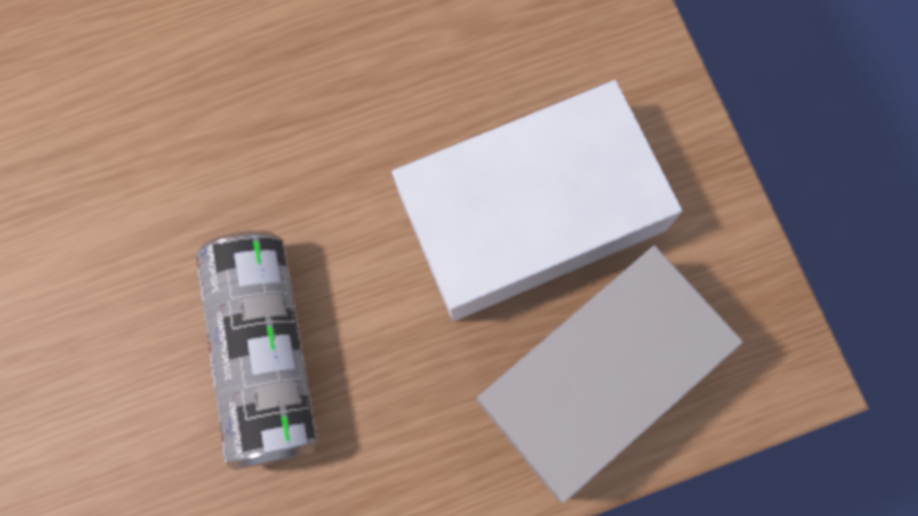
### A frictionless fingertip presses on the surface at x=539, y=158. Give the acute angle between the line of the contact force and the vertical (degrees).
0 degrees

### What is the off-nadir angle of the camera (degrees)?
12 degrees

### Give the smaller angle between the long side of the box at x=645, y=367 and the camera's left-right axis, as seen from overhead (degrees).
40 degrees

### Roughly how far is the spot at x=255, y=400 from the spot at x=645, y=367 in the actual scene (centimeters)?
21.9 cm

